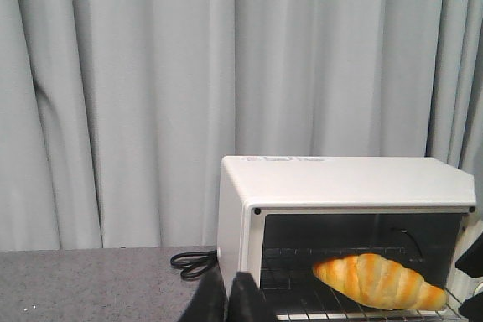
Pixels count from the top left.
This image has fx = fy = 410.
Can the hand, opened 4 centimeters, get around the bread?
A) No B) Yes
A
I'd like the distance from the camera to the bread.
A) 17 centimeters B) 28 centimeters C) 47 centimeters D) 10 centimeters
C
